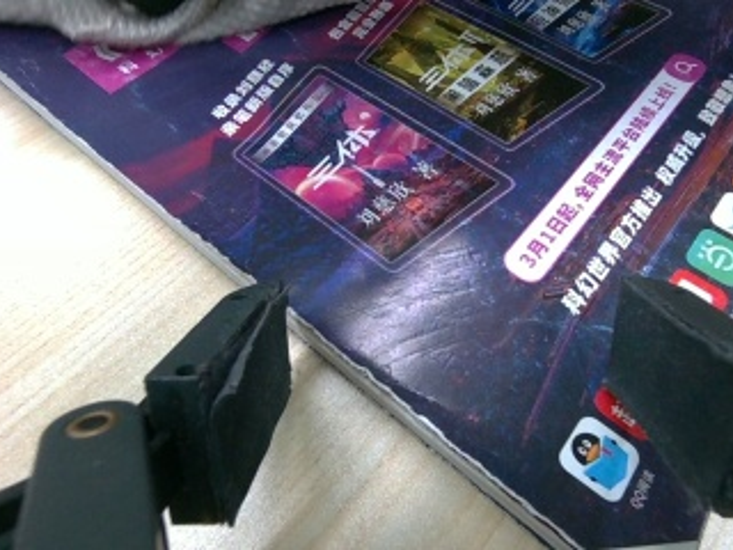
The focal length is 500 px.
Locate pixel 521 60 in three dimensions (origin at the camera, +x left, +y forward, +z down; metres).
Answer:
(-0.047, 0.148, -0.066)

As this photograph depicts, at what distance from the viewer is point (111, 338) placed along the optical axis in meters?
0.120

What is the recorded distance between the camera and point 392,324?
10.9cm

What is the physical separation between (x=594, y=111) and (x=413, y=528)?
118mm

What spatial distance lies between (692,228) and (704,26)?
0.275 ft

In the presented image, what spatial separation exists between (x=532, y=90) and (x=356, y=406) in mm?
103

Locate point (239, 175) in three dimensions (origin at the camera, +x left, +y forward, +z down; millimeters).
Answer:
(32, 132, -26)

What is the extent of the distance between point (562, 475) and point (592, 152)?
0.084 meters

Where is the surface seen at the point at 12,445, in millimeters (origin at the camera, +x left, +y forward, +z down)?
(73, 109, 35)

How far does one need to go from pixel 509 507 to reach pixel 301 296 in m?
0.061

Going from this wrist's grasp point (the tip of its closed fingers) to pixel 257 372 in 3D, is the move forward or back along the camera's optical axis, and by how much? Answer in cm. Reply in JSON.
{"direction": "back", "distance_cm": 3.5}

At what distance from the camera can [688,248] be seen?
4.43 inches

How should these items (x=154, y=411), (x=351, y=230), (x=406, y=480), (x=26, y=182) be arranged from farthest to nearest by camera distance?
(x=26, y=182), (x=351, y=230), (x=406, y=480), (x=154, y=411)

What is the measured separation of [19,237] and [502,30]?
15.1 cm

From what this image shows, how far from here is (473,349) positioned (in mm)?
105

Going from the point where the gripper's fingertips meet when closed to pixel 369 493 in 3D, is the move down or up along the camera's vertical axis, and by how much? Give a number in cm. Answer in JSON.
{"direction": "down", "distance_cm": 3.6}

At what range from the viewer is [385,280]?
115 millimetres

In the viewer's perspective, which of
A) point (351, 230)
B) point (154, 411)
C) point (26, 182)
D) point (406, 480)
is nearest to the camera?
point (154, 411)

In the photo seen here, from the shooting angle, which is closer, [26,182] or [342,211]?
[342,211]

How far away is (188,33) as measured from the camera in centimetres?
15.8

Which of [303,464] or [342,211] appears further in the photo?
[342,211]

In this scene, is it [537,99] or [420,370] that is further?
[537,99]

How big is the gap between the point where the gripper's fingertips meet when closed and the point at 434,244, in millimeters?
17

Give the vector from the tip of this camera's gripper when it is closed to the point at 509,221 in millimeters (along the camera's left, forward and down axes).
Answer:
(-15, 8, -21)

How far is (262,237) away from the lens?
0.122 meters

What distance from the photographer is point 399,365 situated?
0.104 meters

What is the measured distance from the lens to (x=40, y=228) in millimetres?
137
